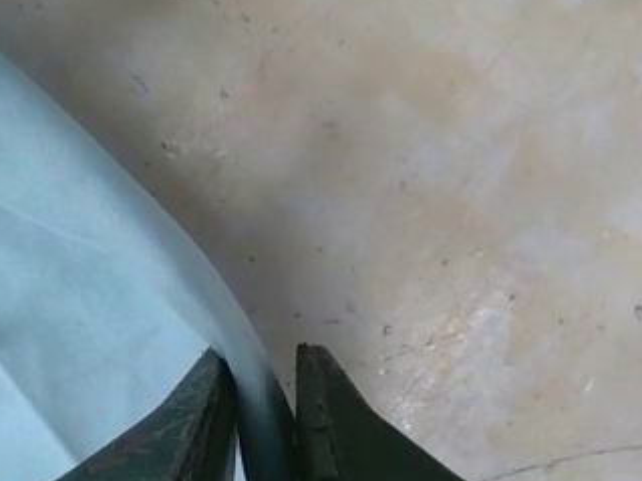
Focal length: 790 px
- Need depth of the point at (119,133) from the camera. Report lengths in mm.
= 163
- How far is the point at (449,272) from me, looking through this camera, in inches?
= 6.6
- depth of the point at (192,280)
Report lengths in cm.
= 14.1
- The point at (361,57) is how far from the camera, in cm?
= 16.4
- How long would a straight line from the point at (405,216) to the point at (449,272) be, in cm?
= 1.5
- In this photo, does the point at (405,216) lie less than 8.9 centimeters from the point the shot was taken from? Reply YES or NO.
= NO
